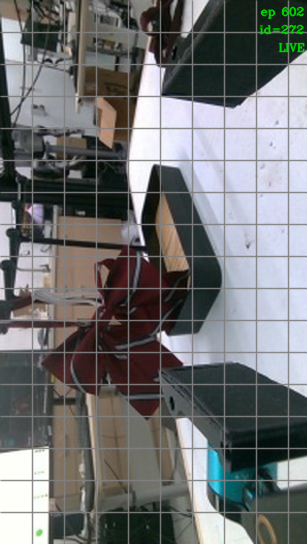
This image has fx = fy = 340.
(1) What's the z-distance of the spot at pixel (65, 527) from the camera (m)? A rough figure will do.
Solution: 1.5
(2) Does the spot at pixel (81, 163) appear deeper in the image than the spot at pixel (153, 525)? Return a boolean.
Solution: True
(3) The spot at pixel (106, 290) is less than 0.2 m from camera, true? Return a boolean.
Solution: False
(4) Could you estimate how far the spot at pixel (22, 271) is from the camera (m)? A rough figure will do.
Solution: 3.4
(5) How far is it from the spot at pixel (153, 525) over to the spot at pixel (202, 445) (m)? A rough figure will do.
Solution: 2.5
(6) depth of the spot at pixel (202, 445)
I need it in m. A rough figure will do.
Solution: 0.3
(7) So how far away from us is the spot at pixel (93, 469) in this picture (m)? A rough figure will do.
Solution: 1.3
